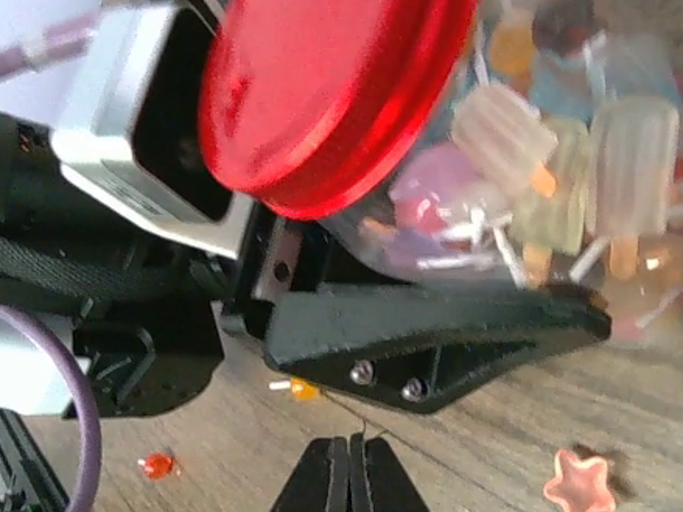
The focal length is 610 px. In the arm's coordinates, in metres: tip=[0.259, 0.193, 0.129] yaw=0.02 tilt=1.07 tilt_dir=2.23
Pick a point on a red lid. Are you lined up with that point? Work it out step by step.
Red lid: at (343, 36)
Where the gripper would land if lowered straight down: (649, 473)
Offset right in the image ≈ 0.018 m, ignoring height (the point only appears left of the landing spot because of the viewpoint)
Offset up in the image ≈ 0.063 m
Image right, in the arm's axes = (cos(yaw), sin(yaw)) = (cos(0.02), sin(0.02)) = (1.000, 0.020)
Image up, in the arm's axes = (-sin(yaw), cos(yaw)) = (-0.020, 1.000)
Move = offset right · image right + offset up · image up = 0.018 · (1.000, 0.020) + 0.063 · (-0.020, 1.000) = (0.017, 0.063) m
New position = tip + move = (0.259, 0.193) + (0.017, 0.063) = (0.276, 0.256) m
Length of the move = √(0.017² + 0.063²) = 0.065 m
Lined up (within 0.02 m)? 0.065 ≥ 0.02, so no
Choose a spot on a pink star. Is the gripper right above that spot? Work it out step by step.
Pink star: at (581, 490)
Where the gripper would land if lowered straight down: (649, 473)
Offset right in the image ≈ -0.019 m
Offset up in the image ≈ -0.005 m
Image right, in the arm's axes = (cos(yaw), sin(yaw)) = (cos(0.02), sin(0.02)) = (1.000, 0.020)
Image up, in the arm's axes = (-sin(yaw), cos(yaw)) = (-0.020, 1.000)
Move = offset right · image right + offset up · image up = -0.019 · (1.000, 0.020) + (-0.005) · (-0.020, 1.000) = (-0.019, -0.005) m
New position = tip + move = (0.259, 0.193) + (-0.019, -0.005) = (0.240, 0.188) m
Length of the move = √((-0.019)² + (-0.005)²) = 0.01965 m
Lined up (within 0.02 m)? 0.01965 < 0.02, so yes
